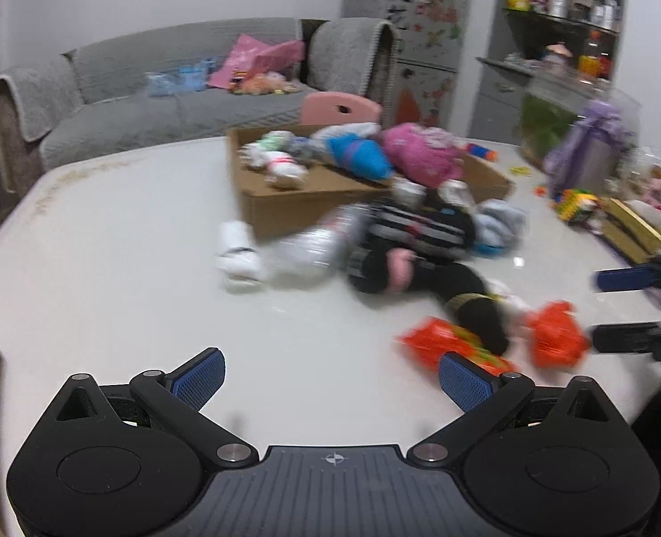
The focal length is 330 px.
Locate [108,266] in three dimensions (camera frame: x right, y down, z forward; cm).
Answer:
(-20.5, -0.3, 25.8)

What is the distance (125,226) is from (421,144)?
0.359m

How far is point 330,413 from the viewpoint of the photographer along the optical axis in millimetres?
180

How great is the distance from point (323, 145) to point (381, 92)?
939 mm

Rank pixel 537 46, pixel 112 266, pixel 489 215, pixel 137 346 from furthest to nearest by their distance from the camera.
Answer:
pixel 537 46, pixel 489 215, pixel 112 266, pixel 137 346

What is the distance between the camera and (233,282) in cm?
25.3

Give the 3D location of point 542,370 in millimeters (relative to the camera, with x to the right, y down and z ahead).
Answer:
(162, 77, 209)

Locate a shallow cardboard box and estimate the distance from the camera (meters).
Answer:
[290,207], 0.286 meters

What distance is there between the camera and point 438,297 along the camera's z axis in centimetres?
26.4

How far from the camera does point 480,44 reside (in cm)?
119.2

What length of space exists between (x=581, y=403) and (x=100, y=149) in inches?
50.82

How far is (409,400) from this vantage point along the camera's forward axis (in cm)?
19.0

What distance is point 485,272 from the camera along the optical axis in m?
0.297

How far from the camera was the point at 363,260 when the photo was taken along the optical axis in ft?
0.796

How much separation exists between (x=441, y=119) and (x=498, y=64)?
0.458m

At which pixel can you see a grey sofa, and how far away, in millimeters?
(156, 104), 1060 millimeters

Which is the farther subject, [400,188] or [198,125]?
[198,125]

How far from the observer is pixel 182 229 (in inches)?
12.19

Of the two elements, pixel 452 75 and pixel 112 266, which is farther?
pixel 452 75
